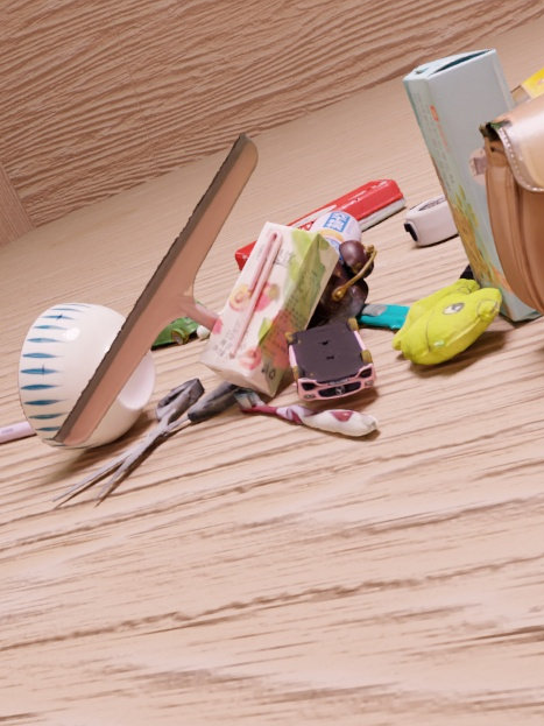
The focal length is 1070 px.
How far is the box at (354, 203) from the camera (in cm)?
121.1
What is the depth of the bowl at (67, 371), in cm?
83.7
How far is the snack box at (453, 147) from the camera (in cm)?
71.0
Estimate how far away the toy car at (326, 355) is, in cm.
72.9
